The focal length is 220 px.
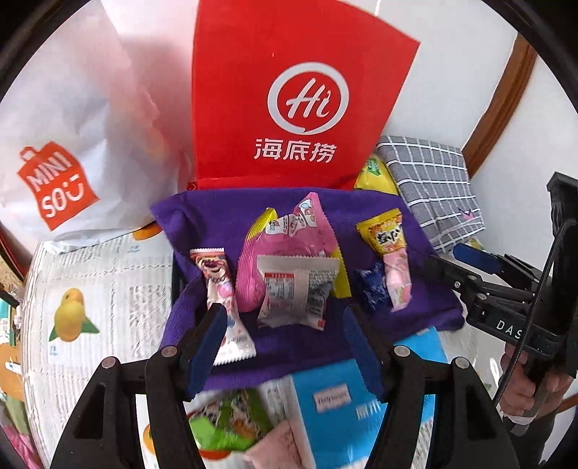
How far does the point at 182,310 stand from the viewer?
6.42 inches

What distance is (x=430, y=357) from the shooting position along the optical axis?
15.4 cm

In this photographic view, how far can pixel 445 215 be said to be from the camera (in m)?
0.341

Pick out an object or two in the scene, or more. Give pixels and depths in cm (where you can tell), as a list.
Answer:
- grey-white wrapper (296, 288): 17.6 cm
- long white strawberry-print packet (229, 306)
- big pink packet (285, 245): 18.6 cm
- purple cloth (203, 231): 24.3 cm

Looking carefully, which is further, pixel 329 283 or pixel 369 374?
pixel 329 283

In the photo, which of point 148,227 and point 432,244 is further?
point 432,244

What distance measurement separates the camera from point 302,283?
0.177 m

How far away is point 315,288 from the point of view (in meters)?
0.184

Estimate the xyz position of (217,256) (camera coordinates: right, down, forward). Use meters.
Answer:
(-0.070, 0.006, 0.226)

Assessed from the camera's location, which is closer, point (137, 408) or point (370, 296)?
point (137, 408)

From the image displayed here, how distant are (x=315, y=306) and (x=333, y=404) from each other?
93 mm

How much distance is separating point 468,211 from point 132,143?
0.629m

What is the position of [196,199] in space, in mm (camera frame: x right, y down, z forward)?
(-101, -59, 237)

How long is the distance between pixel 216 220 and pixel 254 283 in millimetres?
98

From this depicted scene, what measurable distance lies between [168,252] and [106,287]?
87 mm

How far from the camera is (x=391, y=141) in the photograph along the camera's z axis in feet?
1.099

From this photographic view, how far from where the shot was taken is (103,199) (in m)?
0.160

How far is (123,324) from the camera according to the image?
0.171 meters
